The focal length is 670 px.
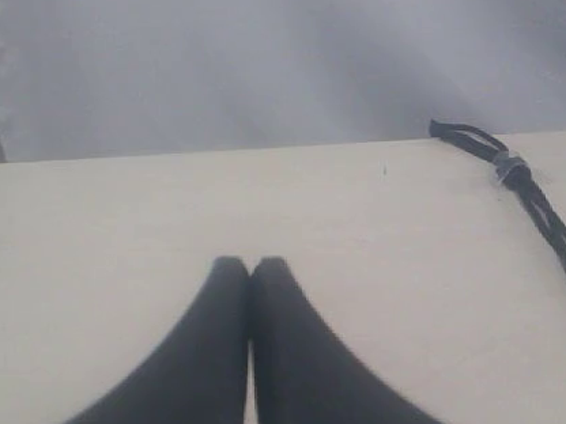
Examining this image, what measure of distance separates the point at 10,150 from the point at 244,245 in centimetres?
50.5

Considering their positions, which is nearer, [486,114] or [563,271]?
[563,271]

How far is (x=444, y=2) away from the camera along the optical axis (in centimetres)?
88.0

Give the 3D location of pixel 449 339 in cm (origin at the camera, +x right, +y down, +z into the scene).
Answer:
(10.6, 8.0, 44.6)

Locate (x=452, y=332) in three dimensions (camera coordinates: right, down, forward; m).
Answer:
(0.110, 0.077, 0.453)

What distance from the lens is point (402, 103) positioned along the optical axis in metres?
0.937

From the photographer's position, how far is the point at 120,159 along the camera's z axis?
69.0cm

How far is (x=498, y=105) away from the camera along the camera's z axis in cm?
96.0

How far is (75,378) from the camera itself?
41.1 centimetres

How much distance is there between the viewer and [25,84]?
85.2 cm

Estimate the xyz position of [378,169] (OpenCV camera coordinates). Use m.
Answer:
(0.096, -0.043, 0.675)

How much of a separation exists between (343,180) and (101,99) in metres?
0.394

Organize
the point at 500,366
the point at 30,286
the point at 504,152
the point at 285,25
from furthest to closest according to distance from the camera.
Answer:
the point at 285,25 > the point at 504,152 > the point at 30,286 > the point at 500,366

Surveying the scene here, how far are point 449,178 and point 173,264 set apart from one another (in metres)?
0.291

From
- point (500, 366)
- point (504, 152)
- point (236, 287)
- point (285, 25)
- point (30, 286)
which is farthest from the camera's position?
point (285, 25)

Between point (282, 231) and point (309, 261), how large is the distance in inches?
1.94

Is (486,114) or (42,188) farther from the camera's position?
(486,114)

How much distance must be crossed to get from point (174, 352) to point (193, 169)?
596 mm

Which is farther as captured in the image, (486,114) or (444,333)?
(486,114)

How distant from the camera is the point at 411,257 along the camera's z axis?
0.531m

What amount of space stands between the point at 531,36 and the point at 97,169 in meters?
0.616

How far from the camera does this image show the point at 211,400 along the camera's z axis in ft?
0.237

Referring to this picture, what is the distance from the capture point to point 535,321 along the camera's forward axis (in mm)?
464
